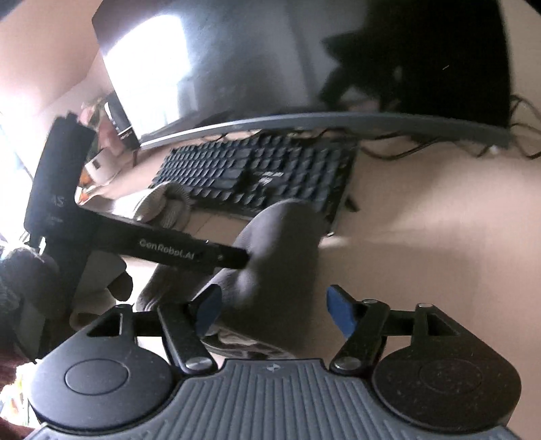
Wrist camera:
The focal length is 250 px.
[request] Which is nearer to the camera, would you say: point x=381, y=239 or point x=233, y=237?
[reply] point x=381, y=239
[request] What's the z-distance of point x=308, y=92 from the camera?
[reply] approx. 25.0 centimetres
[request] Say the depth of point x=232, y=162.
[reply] approx. 37.4 centimetres
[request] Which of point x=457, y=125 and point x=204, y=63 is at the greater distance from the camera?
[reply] point x=204, y=63
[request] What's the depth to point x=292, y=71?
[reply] approx. 24.1 centimetres
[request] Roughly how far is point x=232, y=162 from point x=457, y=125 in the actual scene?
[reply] approx. 30.7 centimetres
